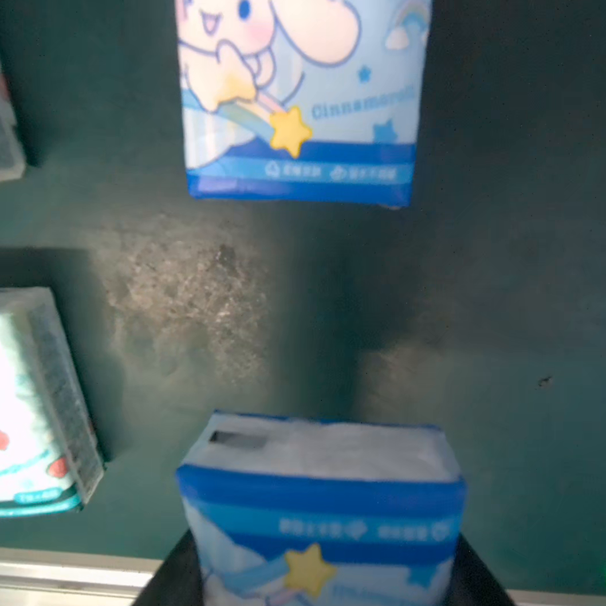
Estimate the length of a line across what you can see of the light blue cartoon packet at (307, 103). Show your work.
Real span ≈ 5.0 cm
Opposite edges: (183, 103), (418, 103)
Span in the image = 418 − 183 = 235 px
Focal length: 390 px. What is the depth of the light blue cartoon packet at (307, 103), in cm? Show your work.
Distance = focal length × real span ÷ span in the image = 390 × 5.0 ÷ 235 = 8.3 cm
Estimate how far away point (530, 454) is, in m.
0.153
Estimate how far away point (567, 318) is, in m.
0.130
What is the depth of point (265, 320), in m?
0.131
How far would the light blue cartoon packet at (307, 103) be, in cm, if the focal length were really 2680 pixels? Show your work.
Distance = focal length × real span ÷ span in the image = 2680 × 5.0 ÷ 235 = 57.0 cm
